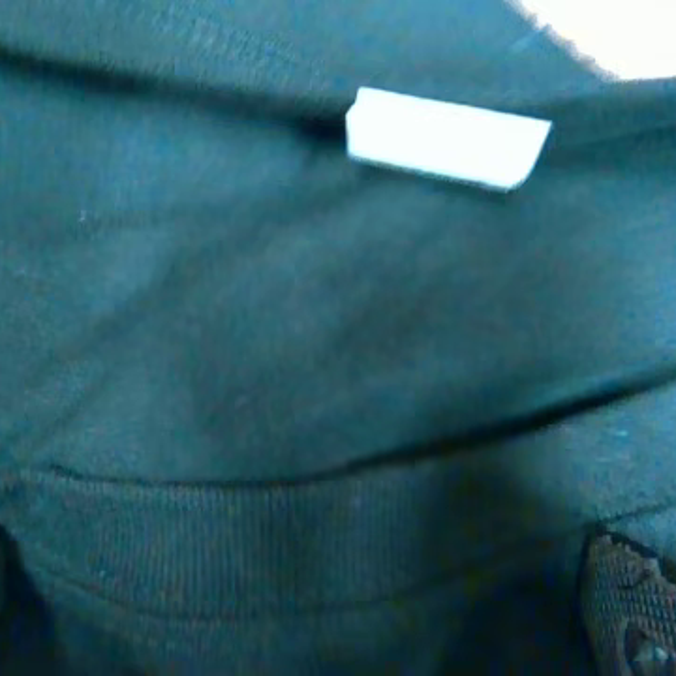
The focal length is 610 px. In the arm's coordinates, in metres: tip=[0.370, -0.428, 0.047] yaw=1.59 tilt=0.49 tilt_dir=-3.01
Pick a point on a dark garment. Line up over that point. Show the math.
Dark garment: pixel (291, 376)
Spot straight below the gripper: (296, 531)
Gap right in the picture ≈ -0.001 m
Gap up in the picture ≈ 0.027 m
Picture right, in the arm's axes = (cos(yaw), sin(yaw)) = (cos(1.59), sin(1.59)) = (-0.019, 1.000)
Picture up, in the arm's axes = (-sin(yaw), cos(yaw)) = (-1.000, -0.019)
Move = gap right · picture right + gap up · picture up = -0.001 · (-0.019, 1.000) + 0.027 · (-1.000, -0.019) = (-0.027, -0.002) m
New position = tip + move = (0.370, -0.428) + (-0.027, -0.002) = (0.343, -0.430) m
Distance to move = √((-0.027)² + (-0.002)²) = 0.027 m
Lined up to begin with (within 0.02 m)? 0.027 ≥ 0.02, so no
